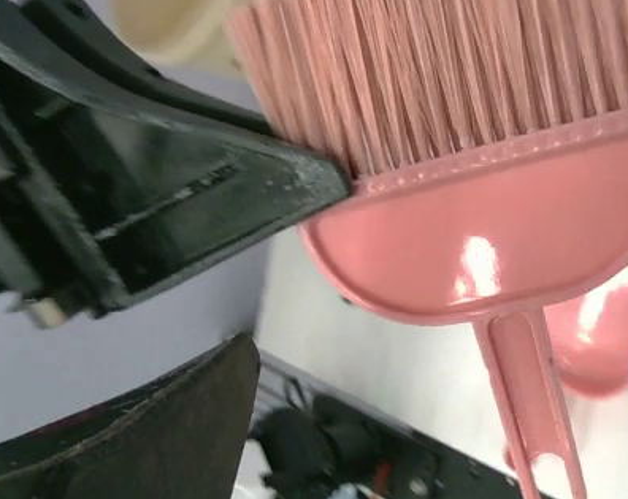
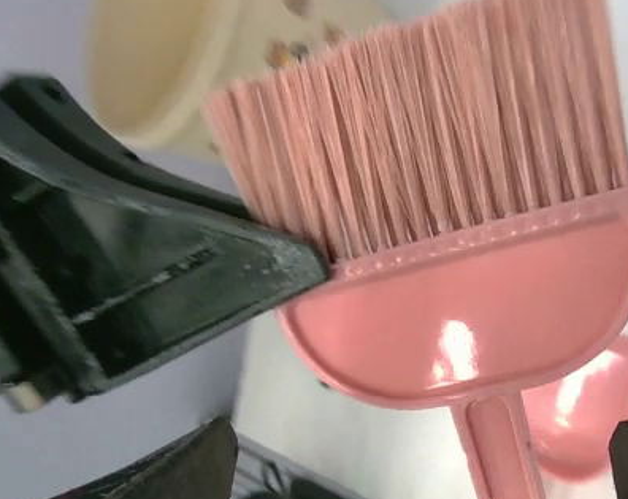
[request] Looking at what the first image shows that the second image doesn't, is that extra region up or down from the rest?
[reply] Down
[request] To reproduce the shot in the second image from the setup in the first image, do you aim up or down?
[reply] Up
